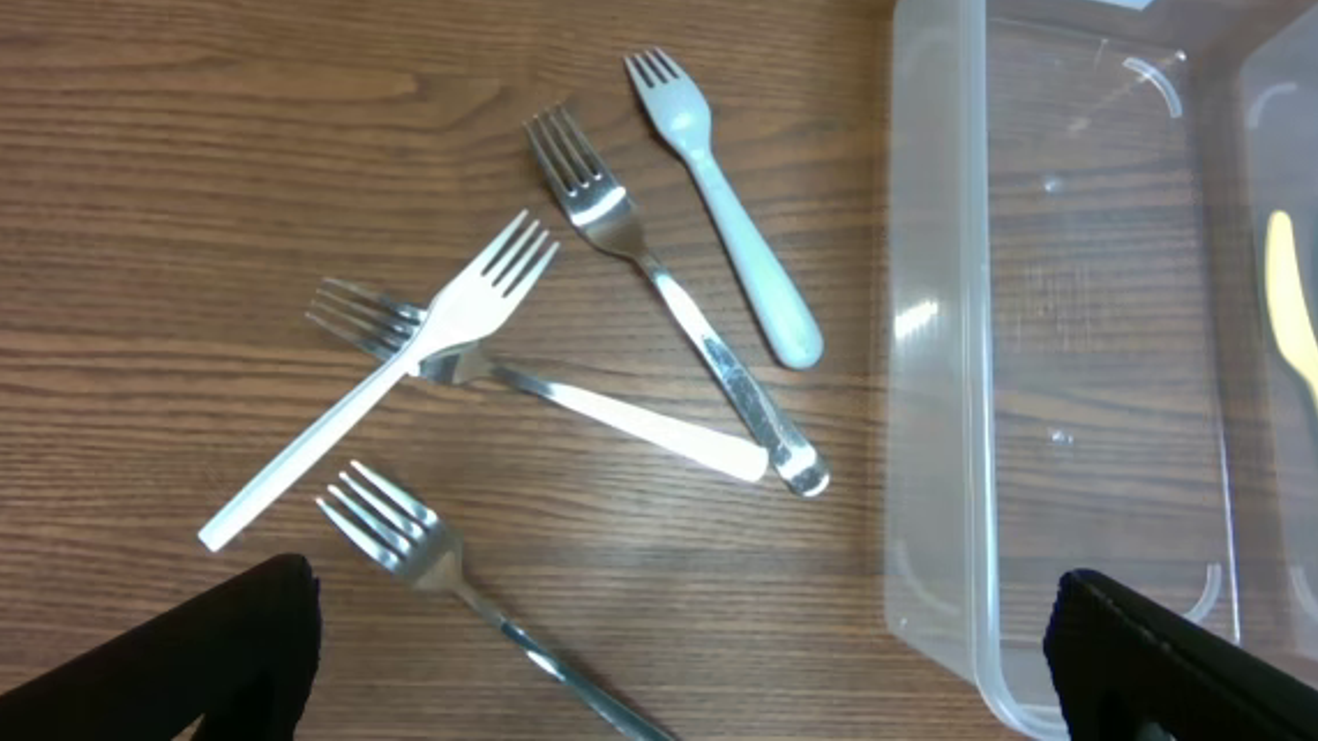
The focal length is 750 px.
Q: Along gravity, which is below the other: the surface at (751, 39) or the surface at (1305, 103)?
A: The surface at (751, 39)
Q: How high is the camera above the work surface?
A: Approx. 30.4 cm
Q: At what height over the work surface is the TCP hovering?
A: Approx. 20.4 cm
